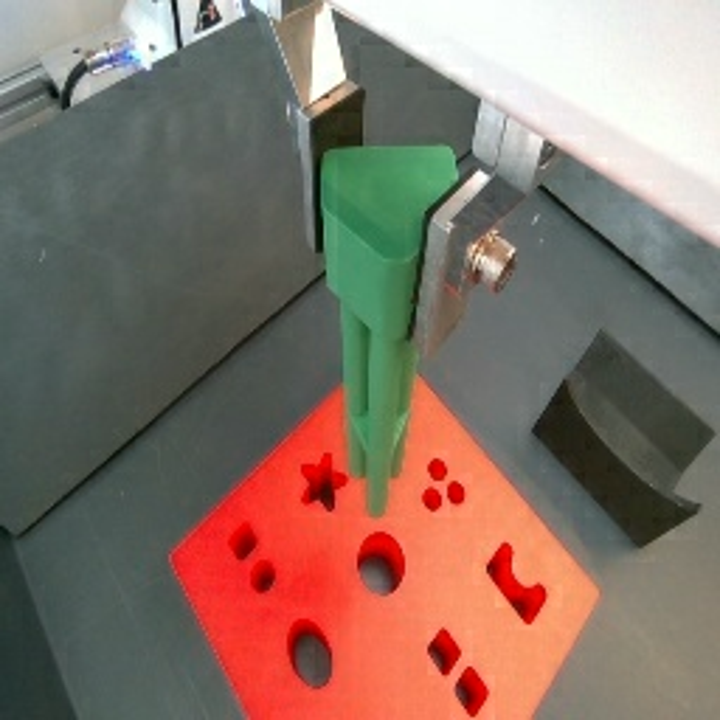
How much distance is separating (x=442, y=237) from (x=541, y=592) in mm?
290

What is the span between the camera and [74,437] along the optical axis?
0.379 m

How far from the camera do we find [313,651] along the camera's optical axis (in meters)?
0.337

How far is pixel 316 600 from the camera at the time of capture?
0.313 metres

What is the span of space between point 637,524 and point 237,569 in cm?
33.4

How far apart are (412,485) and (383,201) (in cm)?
25.1

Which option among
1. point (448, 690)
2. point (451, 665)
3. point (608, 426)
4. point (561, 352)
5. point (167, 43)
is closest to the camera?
point (448, 690)

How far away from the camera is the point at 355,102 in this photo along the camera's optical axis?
138 millimetres

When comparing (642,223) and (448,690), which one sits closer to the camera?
(448,690)

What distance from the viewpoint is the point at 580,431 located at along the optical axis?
38.0cm

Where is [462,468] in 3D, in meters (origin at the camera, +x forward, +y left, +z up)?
(0.359, -0.091, -0.064)

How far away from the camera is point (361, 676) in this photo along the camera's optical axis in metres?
0.294

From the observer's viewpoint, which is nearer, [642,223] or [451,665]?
[451,665]

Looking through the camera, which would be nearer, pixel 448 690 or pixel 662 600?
pixel 448 690

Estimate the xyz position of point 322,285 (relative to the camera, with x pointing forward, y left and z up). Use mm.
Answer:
(497, 33, 66)

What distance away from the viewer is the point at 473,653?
0.992ft

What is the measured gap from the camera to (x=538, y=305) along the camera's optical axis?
498 mm

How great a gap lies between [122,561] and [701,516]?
515 mm

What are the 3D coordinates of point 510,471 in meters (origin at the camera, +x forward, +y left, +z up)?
(0.413, -0.149, -0.076)

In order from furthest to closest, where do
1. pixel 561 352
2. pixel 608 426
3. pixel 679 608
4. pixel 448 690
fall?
pixel 561 352 > pixel 608 426 > pixel 679 608 > pixel 448 690

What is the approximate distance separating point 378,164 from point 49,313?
0.343m

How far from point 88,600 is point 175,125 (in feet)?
1.036

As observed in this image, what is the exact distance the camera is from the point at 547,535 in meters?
0.338
